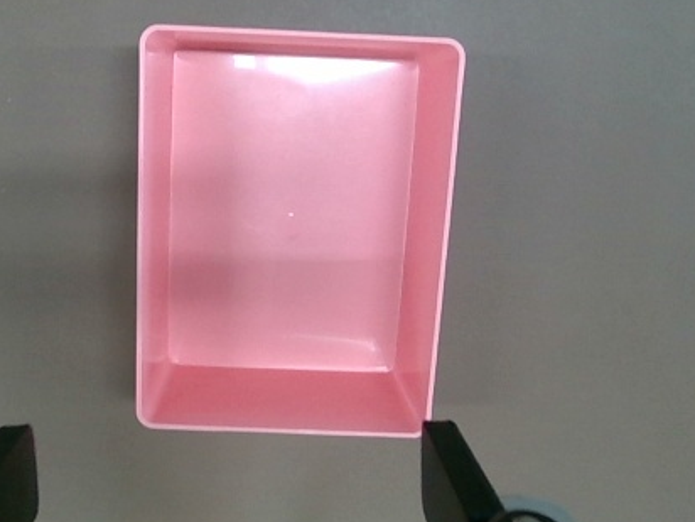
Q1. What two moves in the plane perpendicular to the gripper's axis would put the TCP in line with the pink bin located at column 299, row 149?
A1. right 4.0cm, up 5.1cm

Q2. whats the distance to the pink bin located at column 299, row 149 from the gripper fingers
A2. 44.3cm

